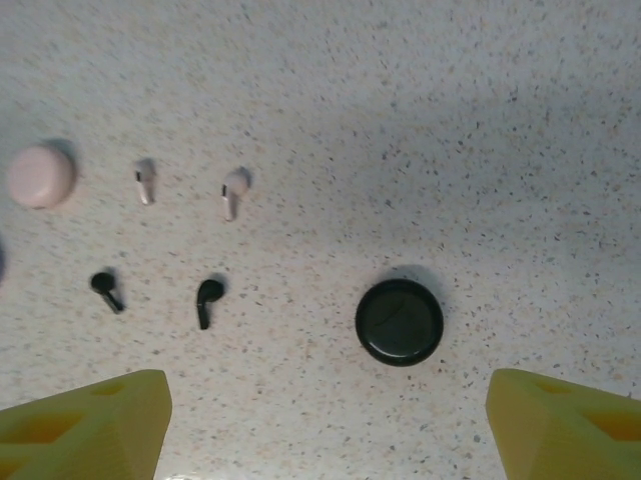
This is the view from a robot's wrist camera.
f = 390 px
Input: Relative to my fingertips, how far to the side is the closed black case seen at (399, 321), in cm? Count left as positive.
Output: -4.1
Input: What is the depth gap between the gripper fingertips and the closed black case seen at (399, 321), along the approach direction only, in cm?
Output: 10.8
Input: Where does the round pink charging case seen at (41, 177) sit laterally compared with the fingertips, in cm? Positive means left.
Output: 20.6
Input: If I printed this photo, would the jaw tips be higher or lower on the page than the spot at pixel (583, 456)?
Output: Higher
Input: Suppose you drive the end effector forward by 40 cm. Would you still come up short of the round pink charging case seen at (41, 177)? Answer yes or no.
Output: No
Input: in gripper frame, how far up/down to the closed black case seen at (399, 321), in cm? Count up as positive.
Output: -6.2
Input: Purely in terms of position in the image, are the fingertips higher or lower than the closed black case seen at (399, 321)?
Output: Lower
